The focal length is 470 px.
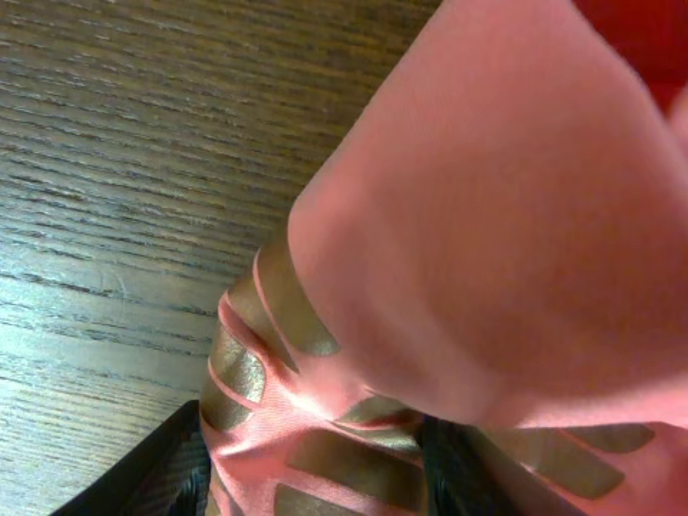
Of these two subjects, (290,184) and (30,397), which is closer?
(290,184)

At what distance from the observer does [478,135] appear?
7.2 cm

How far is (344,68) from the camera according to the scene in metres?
0.074

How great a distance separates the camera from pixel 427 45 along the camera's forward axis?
70mm

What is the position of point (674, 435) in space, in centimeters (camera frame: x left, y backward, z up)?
(-6.3, -9.1, -3.4)

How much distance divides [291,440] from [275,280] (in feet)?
0.094

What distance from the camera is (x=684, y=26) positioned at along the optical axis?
2.64 inches

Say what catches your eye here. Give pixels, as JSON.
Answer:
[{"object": "striped fabric", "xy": [489, 215]}]

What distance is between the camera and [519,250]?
0.074 meters

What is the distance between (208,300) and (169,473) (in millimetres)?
33

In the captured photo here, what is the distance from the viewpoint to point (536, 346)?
75mm

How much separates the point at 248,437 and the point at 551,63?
7.7cm

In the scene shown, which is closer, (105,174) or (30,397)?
(105,174)

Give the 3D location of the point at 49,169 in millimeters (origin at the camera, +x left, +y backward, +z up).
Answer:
(54, -81, 16)

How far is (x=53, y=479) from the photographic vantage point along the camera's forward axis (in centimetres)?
11.5

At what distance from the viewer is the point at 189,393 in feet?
0.335

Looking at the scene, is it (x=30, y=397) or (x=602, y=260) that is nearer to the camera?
(x=602, y=260)
